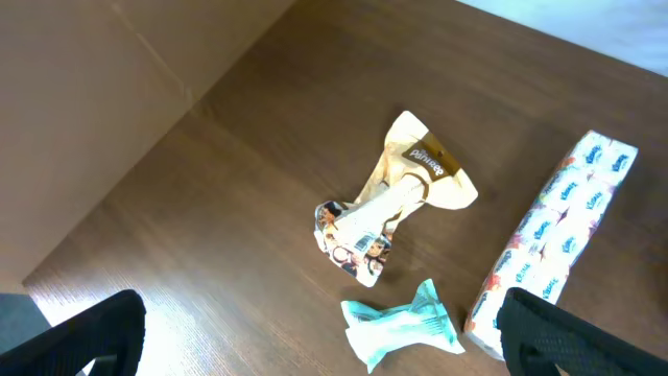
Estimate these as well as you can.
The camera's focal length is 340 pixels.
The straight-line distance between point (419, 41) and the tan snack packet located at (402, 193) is 0.295 m.
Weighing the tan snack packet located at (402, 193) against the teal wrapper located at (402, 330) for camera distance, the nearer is the teal wrapper.
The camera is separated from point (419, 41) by 0.568 m.
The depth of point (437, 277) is 0.421 m.
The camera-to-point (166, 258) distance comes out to 0.492 m.
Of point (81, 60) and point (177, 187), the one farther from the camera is point (177, 187).
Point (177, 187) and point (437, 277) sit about 0.410 m from each other.
